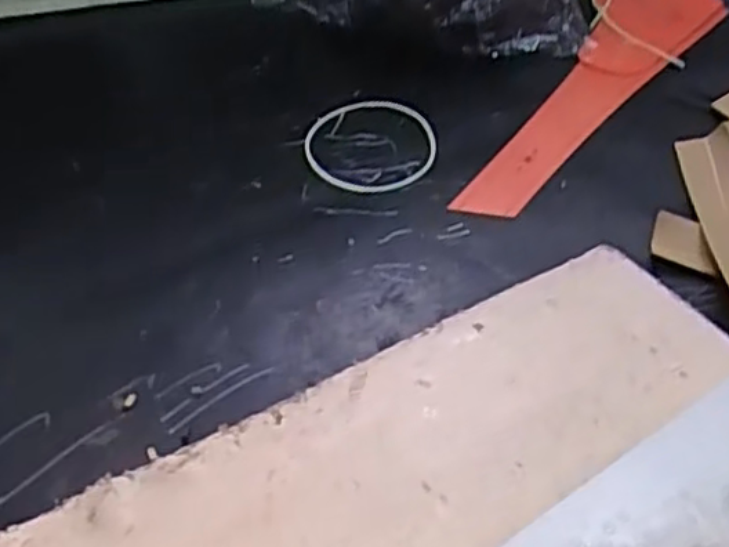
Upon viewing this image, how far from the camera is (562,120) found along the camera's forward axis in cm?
48.0

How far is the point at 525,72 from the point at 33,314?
311 millimetres

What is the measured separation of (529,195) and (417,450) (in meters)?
0.18

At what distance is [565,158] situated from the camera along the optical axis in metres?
0.46

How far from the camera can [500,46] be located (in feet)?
1.71

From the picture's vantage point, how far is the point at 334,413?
1.013 ft

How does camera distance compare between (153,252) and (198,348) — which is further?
(153,252)

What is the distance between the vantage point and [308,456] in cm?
29.4

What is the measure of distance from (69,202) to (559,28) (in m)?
0.29

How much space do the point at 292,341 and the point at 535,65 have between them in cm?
25.7

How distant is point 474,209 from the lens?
0.43m

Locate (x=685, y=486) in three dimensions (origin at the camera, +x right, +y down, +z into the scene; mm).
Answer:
(92, 61, 259)

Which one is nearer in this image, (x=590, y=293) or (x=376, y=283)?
(x=590, y=293)

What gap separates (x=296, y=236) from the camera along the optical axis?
41.2 cm

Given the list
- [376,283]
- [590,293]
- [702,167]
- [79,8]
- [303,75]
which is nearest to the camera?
[590,293]

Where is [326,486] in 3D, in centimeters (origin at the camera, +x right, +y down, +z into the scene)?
(-1.2, 6.8, 28.5)

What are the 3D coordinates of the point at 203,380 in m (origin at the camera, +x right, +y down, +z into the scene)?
(-0.064, 0.043, 0.354)

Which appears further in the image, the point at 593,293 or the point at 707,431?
the point at 593,293

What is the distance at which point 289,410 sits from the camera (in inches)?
12.21

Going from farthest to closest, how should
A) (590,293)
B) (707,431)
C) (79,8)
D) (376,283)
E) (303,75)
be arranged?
(79,8) > (303,75) > (376,283) > (590,293) > (707,431)

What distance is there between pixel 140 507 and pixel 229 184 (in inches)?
8.21

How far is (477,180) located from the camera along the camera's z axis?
0.44 metres

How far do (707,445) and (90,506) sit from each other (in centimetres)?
19.2
